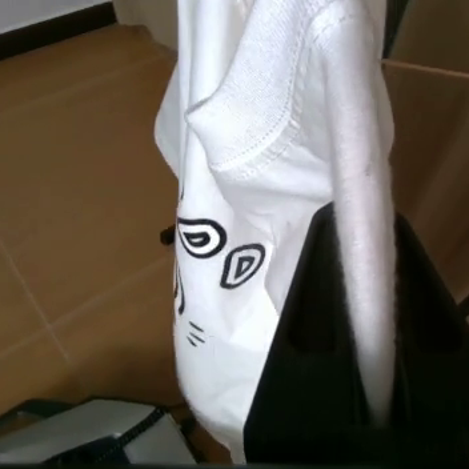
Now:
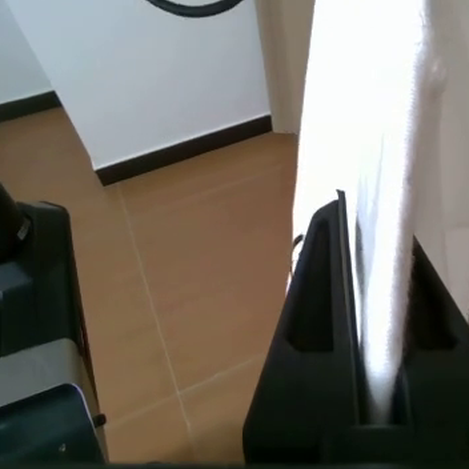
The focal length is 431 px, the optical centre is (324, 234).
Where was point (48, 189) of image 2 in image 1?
out of view
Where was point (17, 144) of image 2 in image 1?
out of view
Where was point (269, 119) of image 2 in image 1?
[111, 7]
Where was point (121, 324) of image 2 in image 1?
out of view
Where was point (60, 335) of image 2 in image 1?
out of view
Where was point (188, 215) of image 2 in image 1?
[25, 128]
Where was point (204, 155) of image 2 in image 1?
[33, 52]
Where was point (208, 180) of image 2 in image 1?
[44, 84]
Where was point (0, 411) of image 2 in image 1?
out of view
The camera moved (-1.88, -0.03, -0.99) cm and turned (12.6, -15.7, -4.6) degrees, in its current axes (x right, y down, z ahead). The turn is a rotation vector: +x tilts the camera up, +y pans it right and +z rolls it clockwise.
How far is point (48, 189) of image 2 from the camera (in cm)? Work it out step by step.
Same point in image 1: out of view, so can't triangulate
Depth by eye ≈ 184.1 cm
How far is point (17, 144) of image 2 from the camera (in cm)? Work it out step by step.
Same point in image 1: out of view, so can't triangulate
Depth by eye ≈ 205.4 cm
